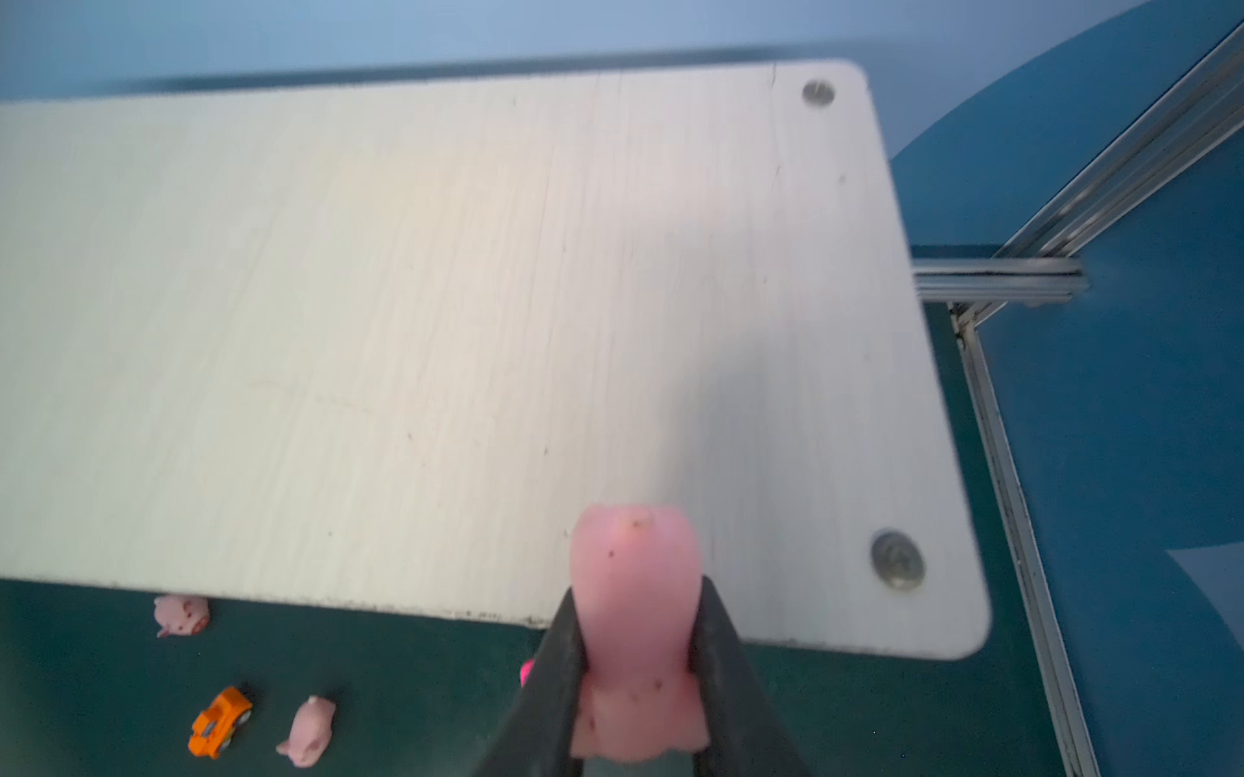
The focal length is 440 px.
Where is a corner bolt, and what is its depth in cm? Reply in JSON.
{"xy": [898, 559], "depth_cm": 10.9}
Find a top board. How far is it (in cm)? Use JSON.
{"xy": [472, 303], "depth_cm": 15.1}
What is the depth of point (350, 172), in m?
0.182
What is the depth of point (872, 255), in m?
0.144
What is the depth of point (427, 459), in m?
0.130
